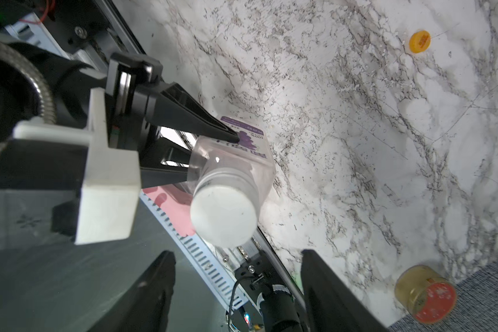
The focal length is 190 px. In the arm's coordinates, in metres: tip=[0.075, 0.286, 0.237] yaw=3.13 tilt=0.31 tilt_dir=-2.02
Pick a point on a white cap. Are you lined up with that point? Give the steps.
White cap: pixel (226, 205)
Going straight down, the gripper lands at: (236, 227)
Gap right in the picture ~ -0.006 m
Gap up in the picture ~ 0.015 m
Picture right, in the arm's axes = (cos(yaw), sin(yaw)) = (cos(3.13), sin(3.13)) = (-1.000, 0.012)
Picture up, in the arm's axes = (-sin(yaw), cos(yaw)) = (-0.012, -1.000)
Move = gap right * picture right + gap up * picture up = -0.006 * (-1.000, 0.012) + 0.015 * (-0.012, -1.000) = (0.006, -0.015) m
Goal = tip + move = (0.075, 0.286) + (0.006, -0.015) = (0.081, 0.271) m
Length of the move = sqrt(0.006**2 + (-0.015)**2) = 0.016 m
Lined up (within 0.02 m)? 0.016 < 0.02, so yes
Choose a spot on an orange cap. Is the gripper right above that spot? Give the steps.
Orange cap: pixel (419, 43)
Going straight down, the gripper lands at: (236, 227)
Gap right in the picture ~ 0.315 m
Gap up in the picture ~ 0.173 m
Picture right, in the arm's axes = (cos(yaw), sin(yaw)) = (cos(3.13), sin(3.13)) = (-1.000, 0.012)
Picture up, in the arm's axes = (-sin(yaw), cos(yaw)) = (-0.012, -1.000)
Move = gap right * picture right + gap up * picture up = 0.315 * (-1.000, 0.012) + 0.173 * (-0.012, -1.000) = (-0.317, -0.169) m
Goal = tip + move = (0.075, 0.286) + (-0.317, -0.169) = (-0.242, 0.117) m
Length of the move = sqrt((-0.317)**2 + (-0.169)**2) = 0.359 m
Lined up (within 0.02 m)? 0.359 >= 0.02, so no
